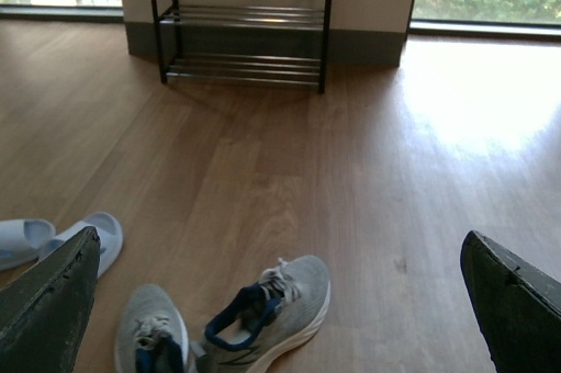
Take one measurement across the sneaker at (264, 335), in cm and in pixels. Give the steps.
Physical span ≈ 8.5 cm
Edges: (233, 301), (281, 354)
Apparent span = √((281 − 233)² + (354 − 301)²) = 72 px
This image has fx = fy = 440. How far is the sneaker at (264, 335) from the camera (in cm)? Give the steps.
Depth = focal length × physical span ÷ apparent span = 440 × 8.5 ÷ 72 = 51.9 cm
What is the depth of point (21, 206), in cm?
85.6
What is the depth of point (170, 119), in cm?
110.4
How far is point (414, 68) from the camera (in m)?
1.38
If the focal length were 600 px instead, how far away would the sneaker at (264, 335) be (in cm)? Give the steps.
Depth = focal length × physical span ÷ apparent span = 600 × 8.5 ÷ 72 = 70.8 cm
